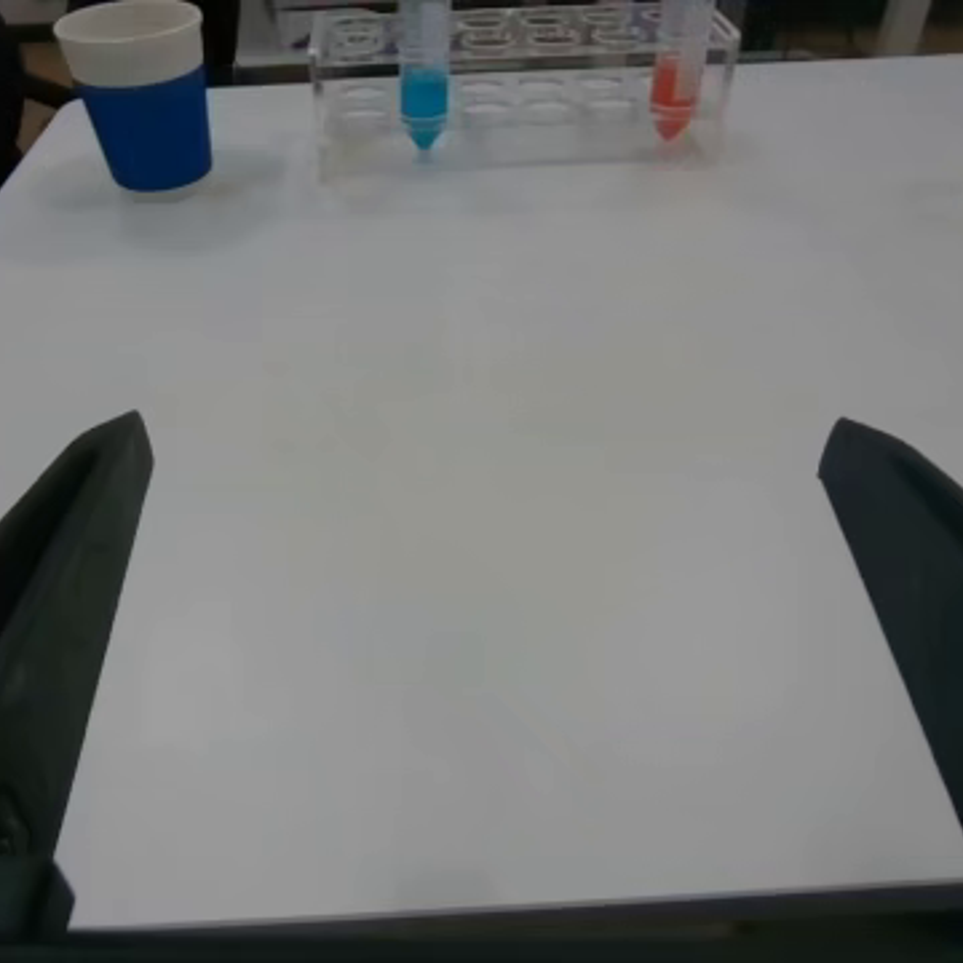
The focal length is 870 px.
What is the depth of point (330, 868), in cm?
22.2
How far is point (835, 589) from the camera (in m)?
0.281
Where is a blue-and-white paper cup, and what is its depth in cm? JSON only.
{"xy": [161, 143], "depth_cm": 47.9}
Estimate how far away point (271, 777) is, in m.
0.241
